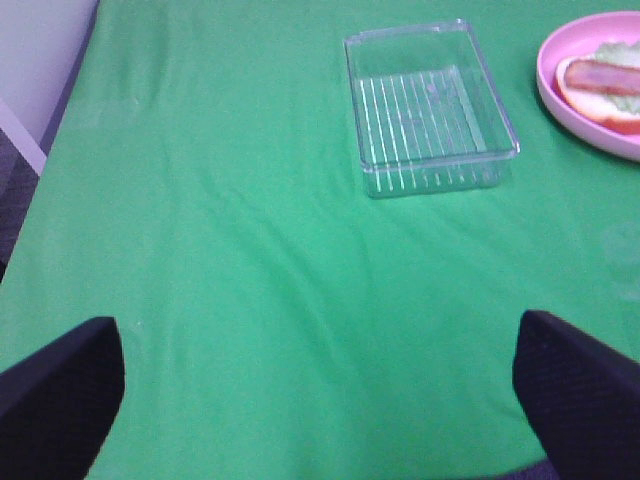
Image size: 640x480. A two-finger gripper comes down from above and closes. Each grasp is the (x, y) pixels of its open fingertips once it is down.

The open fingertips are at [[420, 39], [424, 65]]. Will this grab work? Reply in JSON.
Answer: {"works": true}

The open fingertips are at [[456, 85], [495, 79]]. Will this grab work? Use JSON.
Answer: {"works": true}

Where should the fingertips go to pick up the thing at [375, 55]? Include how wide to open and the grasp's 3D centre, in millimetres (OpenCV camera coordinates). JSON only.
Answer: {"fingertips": [[457, 103], [505, 87]], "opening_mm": 53, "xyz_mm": [162, -121, 492]}

